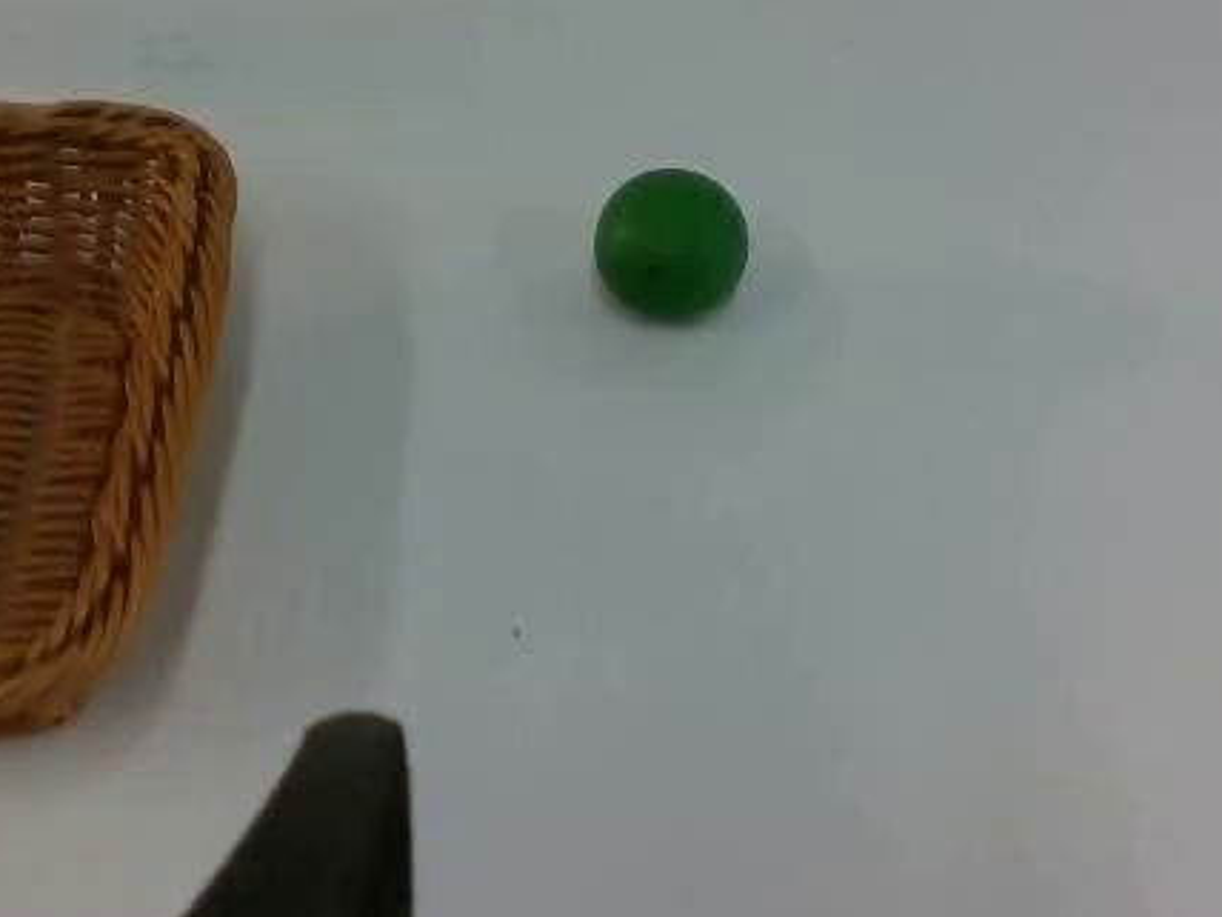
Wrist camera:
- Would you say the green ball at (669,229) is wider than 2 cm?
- Yes
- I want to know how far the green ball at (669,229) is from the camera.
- Depth: 49.0 cm.
